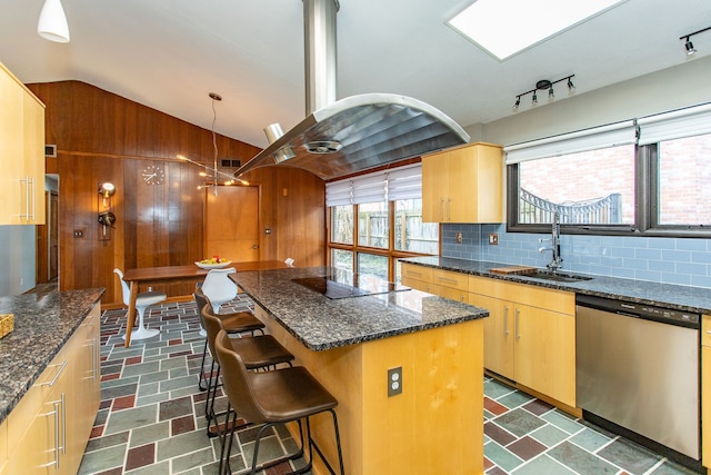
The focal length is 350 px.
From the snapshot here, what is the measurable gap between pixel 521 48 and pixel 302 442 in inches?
116

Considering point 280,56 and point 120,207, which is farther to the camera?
point 120,207

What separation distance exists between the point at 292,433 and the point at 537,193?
9.56 ft

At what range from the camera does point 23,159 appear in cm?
178

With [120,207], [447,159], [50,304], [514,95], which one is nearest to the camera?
[50,304]

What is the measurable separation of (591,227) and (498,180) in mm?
949

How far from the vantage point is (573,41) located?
2279mm

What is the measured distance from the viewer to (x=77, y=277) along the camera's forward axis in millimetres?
5105

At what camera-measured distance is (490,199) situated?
11.2ft

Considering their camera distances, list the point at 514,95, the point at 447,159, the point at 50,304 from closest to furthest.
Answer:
the point at 50,304 → the point at 514,95 → the point at 447,159

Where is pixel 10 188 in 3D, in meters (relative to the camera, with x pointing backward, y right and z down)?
(-1.66, -1.65, -0.23)

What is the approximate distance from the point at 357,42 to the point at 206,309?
2194 mm

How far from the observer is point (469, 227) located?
387cm

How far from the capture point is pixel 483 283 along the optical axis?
9.59ft

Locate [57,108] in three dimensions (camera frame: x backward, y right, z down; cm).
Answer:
(-494, -425, -184)

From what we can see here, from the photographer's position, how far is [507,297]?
2.73 metres

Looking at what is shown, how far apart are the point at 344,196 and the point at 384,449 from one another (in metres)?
5.03

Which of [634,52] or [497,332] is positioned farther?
[497,332]

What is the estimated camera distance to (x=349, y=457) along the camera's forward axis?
5.01ft

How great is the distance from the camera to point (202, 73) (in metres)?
3.94

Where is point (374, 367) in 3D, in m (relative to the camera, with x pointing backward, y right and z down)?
(-1.45, 0.08, 0.54)

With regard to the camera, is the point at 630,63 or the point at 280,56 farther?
the point at 280,56

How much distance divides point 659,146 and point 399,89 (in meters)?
2.04
